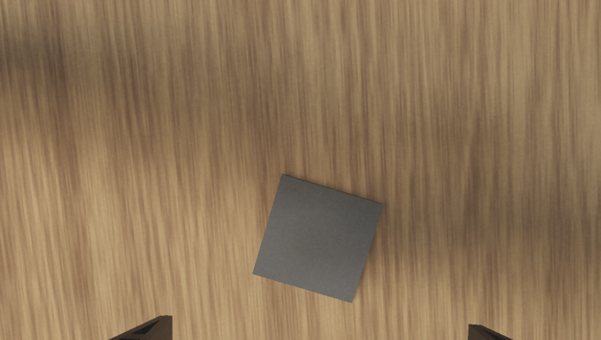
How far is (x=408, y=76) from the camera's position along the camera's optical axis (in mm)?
231

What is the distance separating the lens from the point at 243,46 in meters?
0.231

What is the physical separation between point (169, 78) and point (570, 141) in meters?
0.267

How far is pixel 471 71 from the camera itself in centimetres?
23.1

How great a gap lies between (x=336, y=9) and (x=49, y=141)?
209mm

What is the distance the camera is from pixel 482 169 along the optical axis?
0.236 m

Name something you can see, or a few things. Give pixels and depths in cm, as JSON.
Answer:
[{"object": "tile", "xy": [317, 238], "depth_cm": 23.3}]

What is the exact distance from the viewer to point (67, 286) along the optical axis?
24.4 centimetres

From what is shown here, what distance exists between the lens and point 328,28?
22.9cm

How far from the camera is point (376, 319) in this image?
24.4cm

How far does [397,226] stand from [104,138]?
204mm

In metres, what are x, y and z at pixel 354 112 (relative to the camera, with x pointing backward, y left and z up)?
(-0.233, -0.036, 0.038)

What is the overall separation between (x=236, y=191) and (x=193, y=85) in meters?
0.075

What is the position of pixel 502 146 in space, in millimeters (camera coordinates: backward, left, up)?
(-235, -133, 16)

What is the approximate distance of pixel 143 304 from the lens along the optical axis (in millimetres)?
245
